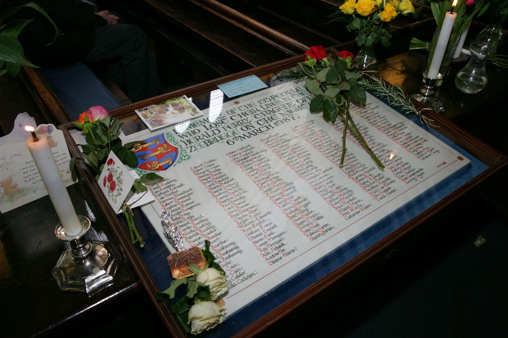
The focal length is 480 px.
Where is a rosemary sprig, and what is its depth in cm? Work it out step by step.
Position in the image: (395, 97)
Endpoints: (361, 78), (439, 127)
Span in the image = sqrt((439 - 361)**2 + (127 - 78)**2) = 92 px
True span ~ 24.2 cm
Distance from the camera = focal length * true span / span in the image = 480 * 24.2 / 92 = 126.3 cm
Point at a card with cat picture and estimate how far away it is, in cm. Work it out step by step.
Position in the image: (168, 112)
Endpoints: (140, 118), (197, 107)
Span in the image = sqrt((197 - 140)**2 + (118 - 107)**2) = 58 px
True span ~ 14.0 cm
Distance from the camera = focal length * true span / span in the image = 480 * 14.0 / 58 = 115.9 cm
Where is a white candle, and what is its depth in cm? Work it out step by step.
Position in the image: (53, 182)
Endpoints: (28, 125), (75, 234)
Span in the image = sqrt((75 - 28)**2 + (234 - 125)**2) = 119 px
True span ~ 19.6 cm
Distance from the camera = focal length * true span / span in the image = 480 * 19.6 / 119 = 79.1 cm
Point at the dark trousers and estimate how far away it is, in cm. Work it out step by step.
Position in the image: (127, 58)
Endpoints: (102, 26), (153, 95)
Span in the image = sqrt((153 - 102)**2 + (95 - 26)**2) = 86 px
True span ~ 37.1 cm
Distance from the camera = focal length * true span / span in the image = 480 * 37.1 / 86 = 207.1 cm
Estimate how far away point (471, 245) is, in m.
1.671
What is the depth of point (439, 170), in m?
1.082
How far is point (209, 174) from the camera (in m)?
1.039
